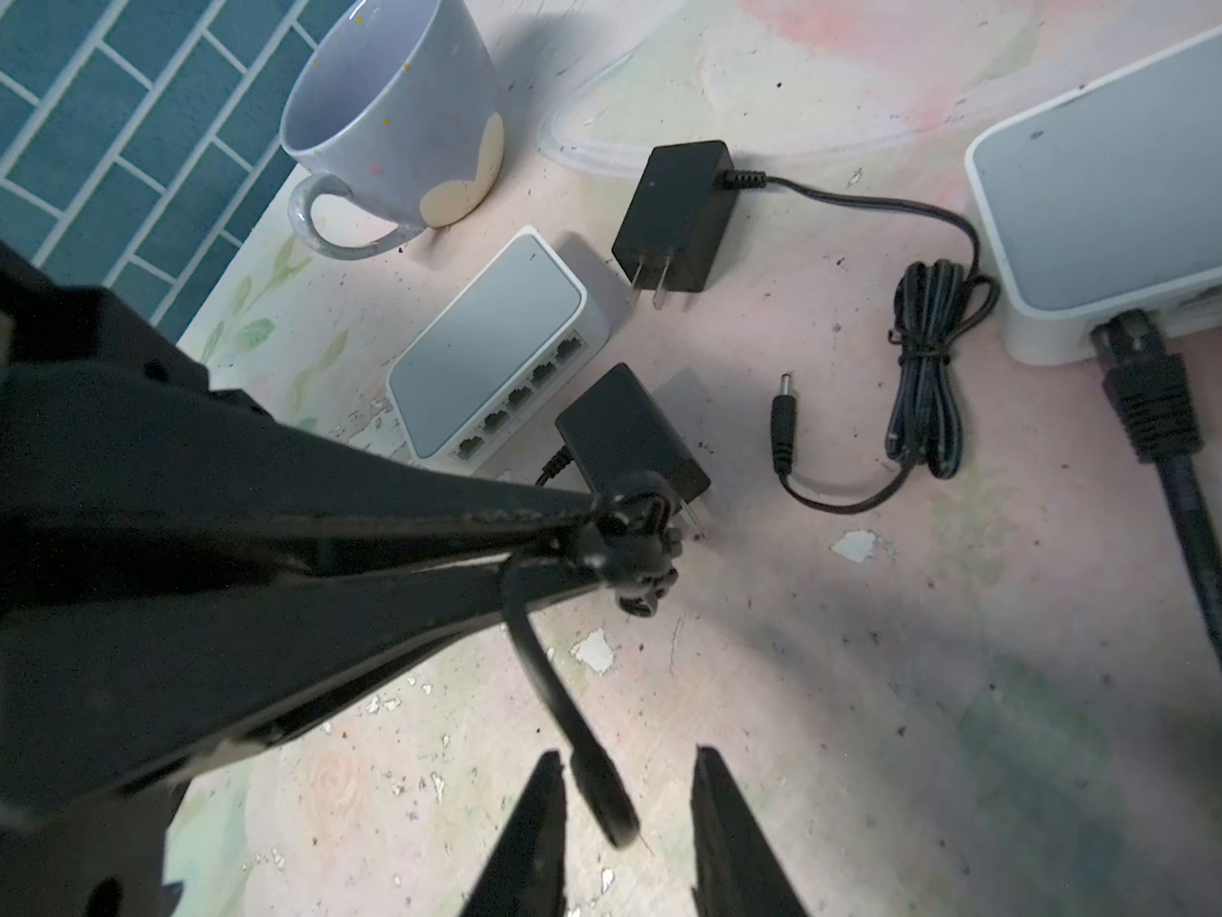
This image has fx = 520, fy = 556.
1. Direction in the image for moving the bare switch to the plug? Answer up or down.
down
2. If the adapter stays put, does the plug need a nudge closer to the camera or farther from the camera to meet it?
farther
3. If the robot picked up the adapter, which way would it have to carry it in the image to reach the plug, down or up?
down
4. In camera depth, does carrying the bare switch to the plug take it farther from the lens or closer to the lens?
closer
